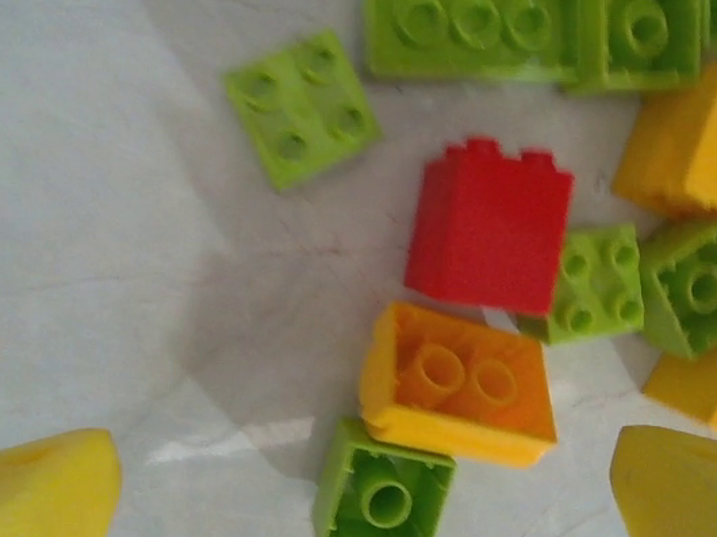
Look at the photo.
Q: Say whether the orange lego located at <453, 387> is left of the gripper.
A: No
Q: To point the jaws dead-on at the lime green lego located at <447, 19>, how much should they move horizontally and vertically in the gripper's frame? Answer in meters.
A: Right by 0.024m, then up by 0.067m
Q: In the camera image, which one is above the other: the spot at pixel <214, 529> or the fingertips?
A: The fingertips
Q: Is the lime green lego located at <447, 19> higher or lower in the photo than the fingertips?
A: Higher
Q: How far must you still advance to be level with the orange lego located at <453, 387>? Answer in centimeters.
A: Around 4.1cm
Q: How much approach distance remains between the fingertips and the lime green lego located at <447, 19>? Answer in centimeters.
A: Around 9.2cm
